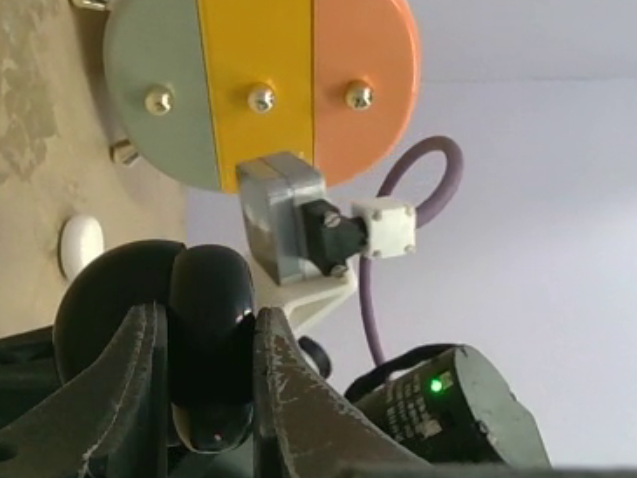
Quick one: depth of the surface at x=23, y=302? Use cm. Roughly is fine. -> The surface at x=23, y=302 lies at roughly 40 cm from the camera.
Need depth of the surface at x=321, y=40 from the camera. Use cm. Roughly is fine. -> The surface at x=321, y=40 is at a depth of 48 cm.
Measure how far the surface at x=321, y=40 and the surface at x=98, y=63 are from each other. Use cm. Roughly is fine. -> A string stretched from the surface at x=321, y=40 to the surface at x=98, y=63 would measure 19 cm.
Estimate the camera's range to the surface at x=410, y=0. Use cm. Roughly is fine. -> The z-distance from the camera to the surface at x=410, y=0 is 82 cm.
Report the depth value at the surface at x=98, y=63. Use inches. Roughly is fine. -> From the lens, the surface at x=98, y=63 is about 21 in away.
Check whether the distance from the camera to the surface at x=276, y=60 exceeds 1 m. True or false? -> false
